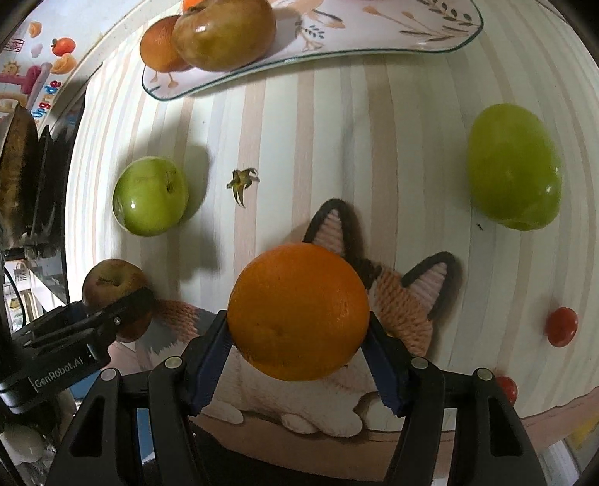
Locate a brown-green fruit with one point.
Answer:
(224, 30)

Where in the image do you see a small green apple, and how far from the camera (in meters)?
(150, 196), 0.117 meters

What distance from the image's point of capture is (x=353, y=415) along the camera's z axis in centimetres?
12.7

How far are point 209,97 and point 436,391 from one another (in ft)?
0.708

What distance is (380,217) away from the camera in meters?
0.121

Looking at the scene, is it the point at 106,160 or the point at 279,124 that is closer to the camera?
the point at 279,124

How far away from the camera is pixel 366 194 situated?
0.403 ft

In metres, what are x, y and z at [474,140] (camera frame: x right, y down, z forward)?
(0.079, -0.048, 0.079)

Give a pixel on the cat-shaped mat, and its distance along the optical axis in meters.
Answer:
[398, 304], 0.119 meters

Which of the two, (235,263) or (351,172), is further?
(235,263)

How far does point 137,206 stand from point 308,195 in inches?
3.99

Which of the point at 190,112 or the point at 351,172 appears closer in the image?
the point at 351,172

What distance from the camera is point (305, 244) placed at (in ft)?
0.332

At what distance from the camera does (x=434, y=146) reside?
11.0 cm

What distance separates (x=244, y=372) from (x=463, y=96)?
0.778ft

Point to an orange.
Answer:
[299, 312]

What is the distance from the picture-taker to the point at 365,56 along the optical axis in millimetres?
115

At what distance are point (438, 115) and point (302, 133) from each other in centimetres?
8.3

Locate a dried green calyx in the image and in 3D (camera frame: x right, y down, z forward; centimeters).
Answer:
[241, 182], at (-3.6, -3.8, 14.4)

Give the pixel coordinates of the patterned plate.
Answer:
(394, 41)

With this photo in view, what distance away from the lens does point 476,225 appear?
10.5 cm

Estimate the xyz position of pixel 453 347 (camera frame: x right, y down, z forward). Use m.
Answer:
(0.091, 0.060, 0.109)

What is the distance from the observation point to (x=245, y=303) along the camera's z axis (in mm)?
90
